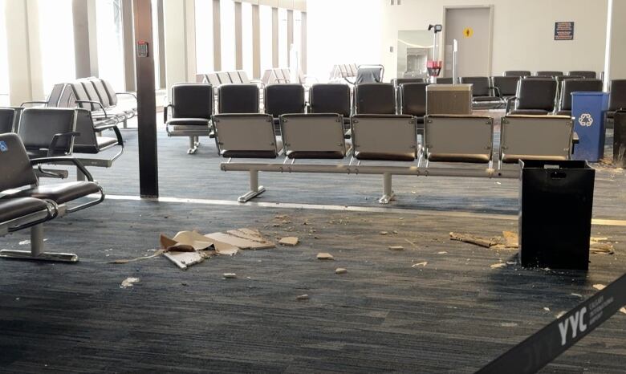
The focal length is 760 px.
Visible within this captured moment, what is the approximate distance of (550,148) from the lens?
590 centimetres

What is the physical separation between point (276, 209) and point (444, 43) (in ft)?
39.0

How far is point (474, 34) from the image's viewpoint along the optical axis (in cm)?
1680

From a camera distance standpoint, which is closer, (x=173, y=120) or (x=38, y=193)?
(x=38, y=193)

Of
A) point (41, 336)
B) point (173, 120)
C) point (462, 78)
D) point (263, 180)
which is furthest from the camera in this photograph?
point (462, 78)

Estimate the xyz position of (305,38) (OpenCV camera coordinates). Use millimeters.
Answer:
(-245, -4782, 24531)

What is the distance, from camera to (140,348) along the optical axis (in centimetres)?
325

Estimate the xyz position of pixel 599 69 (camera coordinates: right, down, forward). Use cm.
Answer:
(596, -244, 1588)

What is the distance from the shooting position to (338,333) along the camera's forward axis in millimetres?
3410

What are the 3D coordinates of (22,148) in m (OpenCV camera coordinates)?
(-1.85, -0.24, 4.86)

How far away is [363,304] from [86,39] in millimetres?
10006

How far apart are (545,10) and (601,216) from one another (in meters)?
11.3

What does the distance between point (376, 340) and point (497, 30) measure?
558 inches

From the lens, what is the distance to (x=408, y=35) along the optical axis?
1752cm

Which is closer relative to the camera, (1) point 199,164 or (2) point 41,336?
(2) point 41,336

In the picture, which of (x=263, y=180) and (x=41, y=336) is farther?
(x=263, y=180)

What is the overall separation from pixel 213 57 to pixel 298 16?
6.93 metres

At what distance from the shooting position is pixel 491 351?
319cm

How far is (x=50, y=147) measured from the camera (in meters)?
6.15

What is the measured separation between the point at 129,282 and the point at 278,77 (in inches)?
535

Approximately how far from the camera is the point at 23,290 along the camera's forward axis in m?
4.07

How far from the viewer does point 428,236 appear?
205 inches

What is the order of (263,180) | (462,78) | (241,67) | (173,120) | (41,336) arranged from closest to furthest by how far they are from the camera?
(41,336), (263,180), (173,120), (462,78), (241,67)
